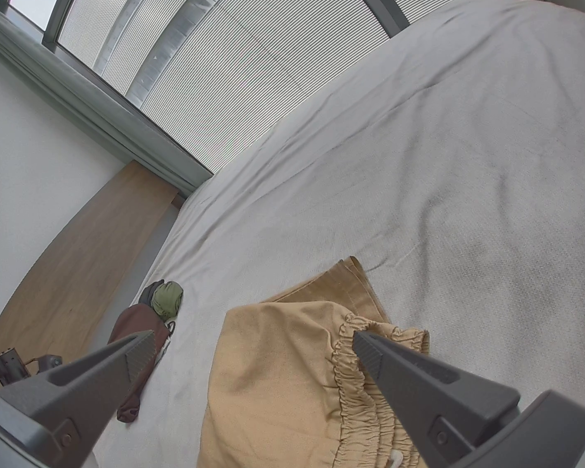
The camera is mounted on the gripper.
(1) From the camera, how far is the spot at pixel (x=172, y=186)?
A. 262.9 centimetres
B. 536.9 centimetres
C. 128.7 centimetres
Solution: C
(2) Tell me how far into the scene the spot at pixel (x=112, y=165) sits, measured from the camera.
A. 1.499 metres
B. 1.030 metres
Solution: B
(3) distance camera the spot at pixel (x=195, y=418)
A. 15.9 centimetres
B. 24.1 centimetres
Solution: B
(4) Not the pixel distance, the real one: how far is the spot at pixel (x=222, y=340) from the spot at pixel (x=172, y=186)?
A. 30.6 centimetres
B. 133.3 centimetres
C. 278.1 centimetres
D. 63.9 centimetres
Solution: B
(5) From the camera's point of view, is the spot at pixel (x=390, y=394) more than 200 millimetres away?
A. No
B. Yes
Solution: A
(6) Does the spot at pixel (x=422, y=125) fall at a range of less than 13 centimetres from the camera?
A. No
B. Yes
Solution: A
